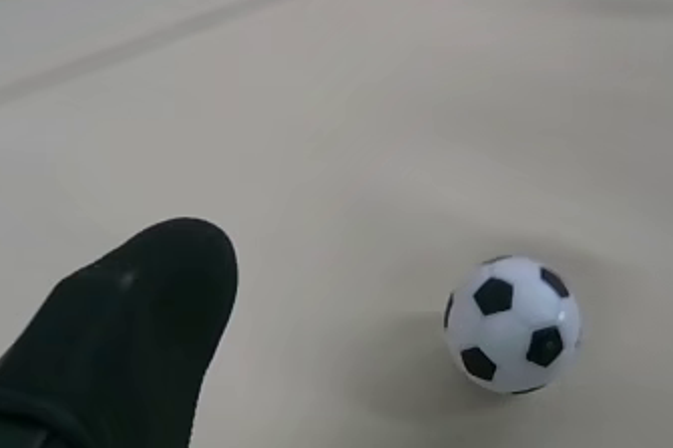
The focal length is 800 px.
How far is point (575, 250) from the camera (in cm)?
15.5
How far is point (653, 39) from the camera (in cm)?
20.9
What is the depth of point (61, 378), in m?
0.063
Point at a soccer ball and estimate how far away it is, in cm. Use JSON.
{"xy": [511, 324], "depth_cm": 13.3}
